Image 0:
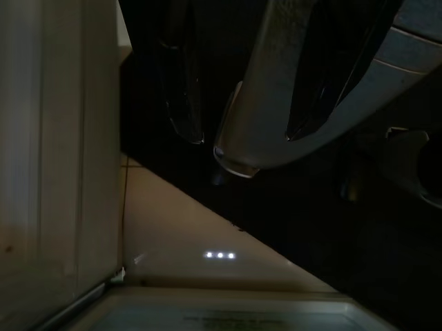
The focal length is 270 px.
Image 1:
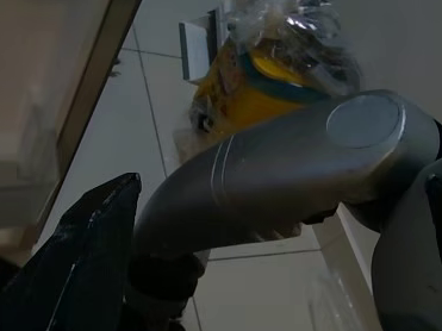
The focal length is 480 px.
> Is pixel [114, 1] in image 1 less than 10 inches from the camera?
No
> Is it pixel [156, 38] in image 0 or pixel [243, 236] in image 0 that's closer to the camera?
Pixel [156, 38] in image 0
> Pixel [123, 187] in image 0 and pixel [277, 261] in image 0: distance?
15.1 inches
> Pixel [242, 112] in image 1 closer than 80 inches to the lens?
Yes
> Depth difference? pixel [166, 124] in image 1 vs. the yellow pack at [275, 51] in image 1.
6.8 inches
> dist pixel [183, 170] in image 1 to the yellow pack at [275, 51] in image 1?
23.2 inches
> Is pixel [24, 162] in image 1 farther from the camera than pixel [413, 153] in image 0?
Yes
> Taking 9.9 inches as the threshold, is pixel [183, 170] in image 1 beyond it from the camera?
Yes
